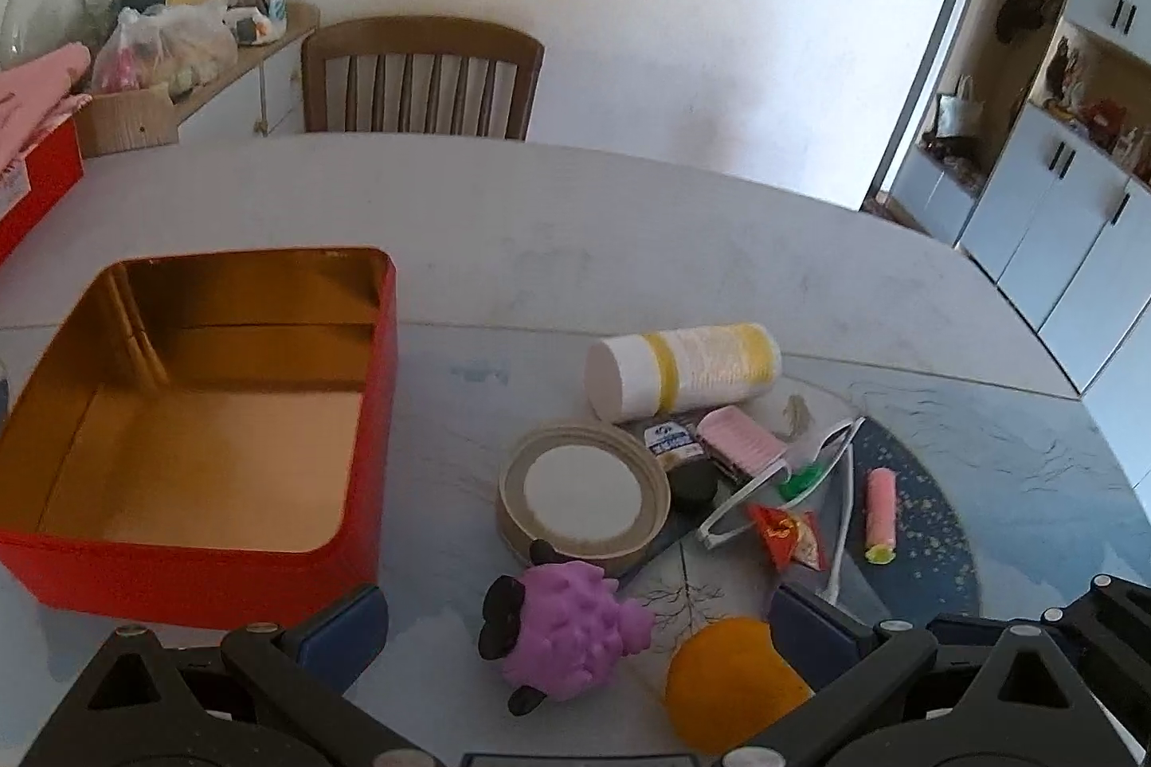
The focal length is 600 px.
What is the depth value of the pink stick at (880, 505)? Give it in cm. ~29.8 cm.
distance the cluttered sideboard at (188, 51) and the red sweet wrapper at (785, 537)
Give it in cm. ~82.2 cm.
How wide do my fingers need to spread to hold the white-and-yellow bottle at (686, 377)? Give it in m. ~0.043 m.
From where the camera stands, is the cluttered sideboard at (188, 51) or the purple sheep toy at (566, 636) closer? The purple sheep toy.
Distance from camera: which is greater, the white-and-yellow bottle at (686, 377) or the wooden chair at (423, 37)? The wooden chair.
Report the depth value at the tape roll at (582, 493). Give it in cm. ~26.2 cm.
